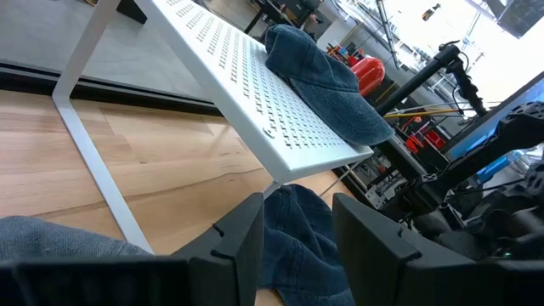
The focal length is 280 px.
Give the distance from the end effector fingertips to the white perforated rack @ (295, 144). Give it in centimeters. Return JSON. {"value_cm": 8.3}
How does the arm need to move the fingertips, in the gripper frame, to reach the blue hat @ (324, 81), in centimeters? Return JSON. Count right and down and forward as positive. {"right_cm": 4.8, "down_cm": -2.7, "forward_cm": 23.8}
